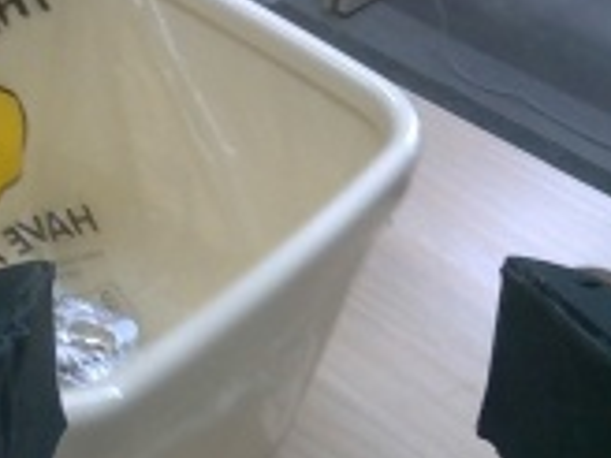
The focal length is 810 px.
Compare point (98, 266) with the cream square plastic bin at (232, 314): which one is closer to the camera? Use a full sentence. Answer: In the depth comparison of point (98, 266) and the cream square plastic bin at (232, 314), the closer one is the cream square plastic bin at (232, 314).
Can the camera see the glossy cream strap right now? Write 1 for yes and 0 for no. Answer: 0
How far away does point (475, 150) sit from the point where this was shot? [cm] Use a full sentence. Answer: The scene depth at point (475, 150) is 48.6 centimetres.
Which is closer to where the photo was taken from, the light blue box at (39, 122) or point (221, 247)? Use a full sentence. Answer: I can't find the light blue box in this picture.
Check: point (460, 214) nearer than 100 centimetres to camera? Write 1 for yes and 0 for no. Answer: 1
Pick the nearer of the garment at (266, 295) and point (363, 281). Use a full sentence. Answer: I can't find the garment in this picture.
